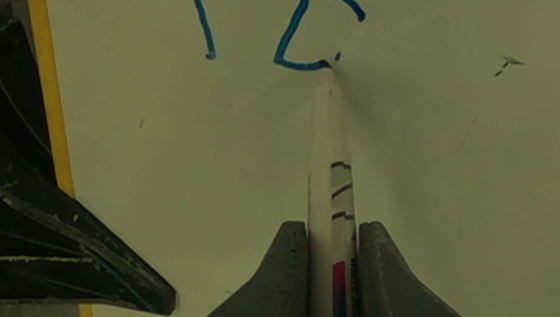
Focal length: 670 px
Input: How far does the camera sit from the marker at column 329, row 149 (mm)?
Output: 152
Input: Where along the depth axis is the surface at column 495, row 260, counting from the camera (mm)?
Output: 203
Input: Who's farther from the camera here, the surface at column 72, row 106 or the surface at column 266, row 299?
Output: surface at column 72, row 106
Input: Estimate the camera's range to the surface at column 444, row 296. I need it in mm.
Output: 220
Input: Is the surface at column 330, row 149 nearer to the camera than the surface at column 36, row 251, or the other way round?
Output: surface at column 330, row 149
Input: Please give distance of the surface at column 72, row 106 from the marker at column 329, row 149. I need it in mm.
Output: 107
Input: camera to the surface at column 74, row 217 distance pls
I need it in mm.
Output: 249
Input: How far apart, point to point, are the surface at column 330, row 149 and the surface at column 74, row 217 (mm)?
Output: 130
